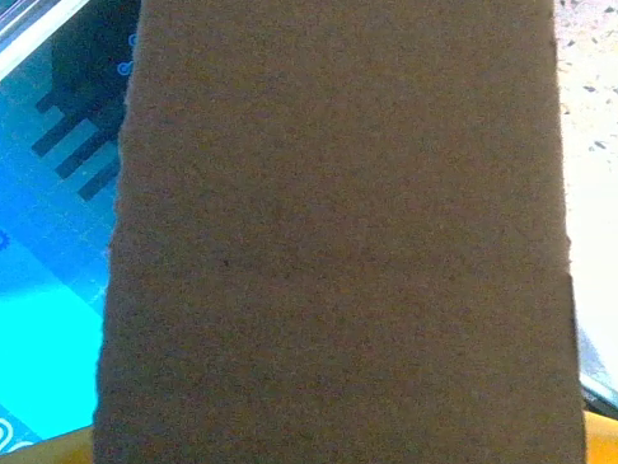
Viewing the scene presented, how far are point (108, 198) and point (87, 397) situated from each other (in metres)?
0.298

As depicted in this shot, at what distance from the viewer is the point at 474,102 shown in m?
0.059

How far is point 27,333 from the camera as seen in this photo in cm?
74.1

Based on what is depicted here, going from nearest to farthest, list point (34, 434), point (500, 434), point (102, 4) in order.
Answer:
point (500, 434), point (102, 4), point (34, 434)

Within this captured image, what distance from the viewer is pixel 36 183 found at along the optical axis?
0.721 meters

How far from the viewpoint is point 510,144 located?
5.9cm

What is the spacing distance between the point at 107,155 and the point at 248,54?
727mm

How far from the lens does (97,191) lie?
730 millimetres

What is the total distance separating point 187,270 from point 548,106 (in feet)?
0.156

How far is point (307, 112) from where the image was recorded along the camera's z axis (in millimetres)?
60

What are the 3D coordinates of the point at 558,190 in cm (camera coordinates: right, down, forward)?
(3.0, -0.5, 5.8)

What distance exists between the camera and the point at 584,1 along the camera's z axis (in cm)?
12.9

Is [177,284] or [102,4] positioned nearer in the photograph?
[177,284]

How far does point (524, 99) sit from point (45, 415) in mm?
859

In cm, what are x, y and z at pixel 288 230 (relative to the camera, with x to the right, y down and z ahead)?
(-0.2, 0.0, 5.9)

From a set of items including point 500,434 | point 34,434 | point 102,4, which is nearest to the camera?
point 500,434

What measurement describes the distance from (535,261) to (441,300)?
1.2 centimetres

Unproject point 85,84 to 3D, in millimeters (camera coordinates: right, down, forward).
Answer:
(-313, -207, 714)

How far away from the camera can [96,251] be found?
0.738m

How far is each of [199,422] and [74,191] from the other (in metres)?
0.747

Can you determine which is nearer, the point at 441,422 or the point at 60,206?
the point at 441,422

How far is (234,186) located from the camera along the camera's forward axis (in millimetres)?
60

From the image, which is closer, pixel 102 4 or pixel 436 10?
pixel 436 10
